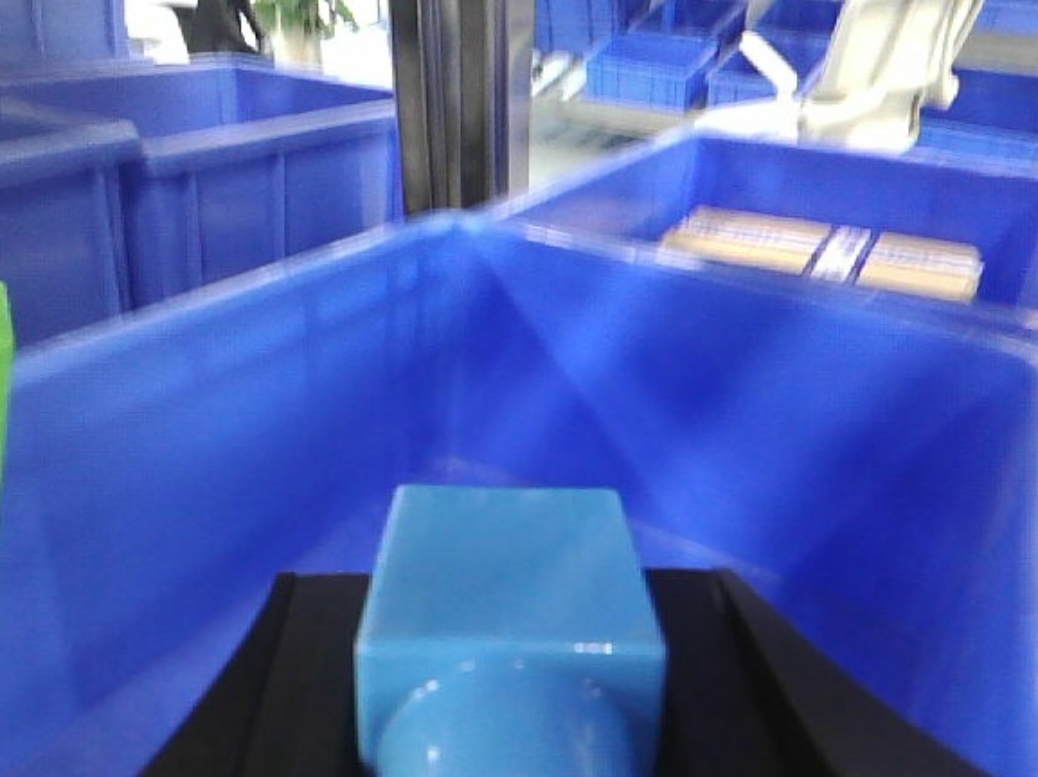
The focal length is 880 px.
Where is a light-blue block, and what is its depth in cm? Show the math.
Location: (510, 644)
Edges: (357, 670), (662, 670)
Apparent size = 662 - 357 = 305 px
Actual size ≈ 2.9 cm
Depth = focal length · actual size / apparent size = 880 · 2.9 / 305 = 8.4 cm
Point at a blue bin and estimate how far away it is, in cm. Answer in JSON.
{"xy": [850, 452], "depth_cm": 43.6}
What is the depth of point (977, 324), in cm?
40.4
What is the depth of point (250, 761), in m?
0.076
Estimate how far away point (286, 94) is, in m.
0.993
